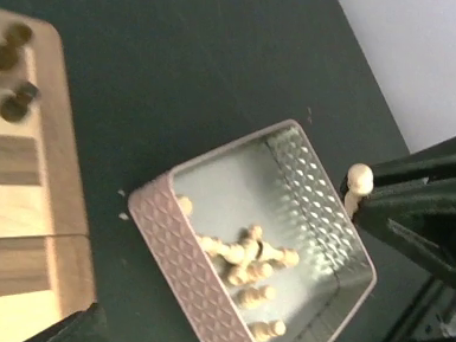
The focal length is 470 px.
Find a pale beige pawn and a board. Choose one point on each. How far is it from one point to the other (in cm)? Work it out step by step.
Pale beige pawn: pixel (360, 174), depth ≈ 21.3 cm
Board: pixel (0, 231), depth ≈ 23.6 cm
Difference across the image ≈ 18.3 cm
Depth difference = 23.6 - 21.3 = 2.3 cm
Straight-line distance = √(difference across the image² + depth difference²) = √(18.3² + 2.3²) = 18.4 cm
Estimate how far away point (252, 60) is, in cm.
49.8
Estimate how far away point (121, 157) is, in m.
0.335
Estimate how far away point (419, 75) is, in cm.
73.0
